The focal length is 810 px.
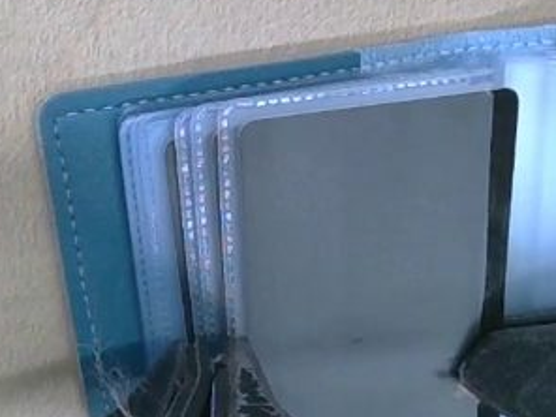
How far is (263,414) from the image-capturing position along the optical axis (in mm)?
102

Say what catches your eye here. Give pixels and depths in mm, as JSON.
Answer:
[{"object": "silver-grey credit card", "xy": [357, 267], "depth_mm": 156}, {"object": "teal cover", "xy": [83, 213], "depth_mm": 141}]

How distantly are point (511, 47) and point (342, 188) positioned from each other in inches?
1.86

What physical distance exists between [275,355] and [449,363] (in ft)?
0.13

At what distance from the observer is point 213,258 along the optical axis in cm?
14.7

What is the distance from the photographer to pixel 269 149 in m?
0.14

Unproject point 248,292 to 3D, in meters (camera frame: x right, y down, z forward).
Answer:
(-0.006, 0.016, 0.151)

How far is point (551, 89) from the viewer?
0.15m

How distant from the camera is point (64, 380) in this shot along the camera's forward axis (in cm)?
15.2

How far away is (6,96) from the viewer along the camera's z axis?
0.13m

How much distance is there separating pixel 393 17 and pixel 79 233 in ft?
0.23

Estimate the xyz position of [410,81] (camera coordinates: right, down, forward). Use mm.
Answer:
(24, -23, 148)

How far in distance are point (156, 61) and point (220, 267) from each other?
39 millimetres

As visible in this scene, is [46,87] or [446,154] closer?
[46,87]

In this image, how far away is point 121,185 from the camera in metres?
0.14

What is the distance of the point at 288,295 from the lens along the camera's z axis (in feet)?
0.51

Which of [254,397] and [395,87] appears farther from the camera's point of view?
[395,87]
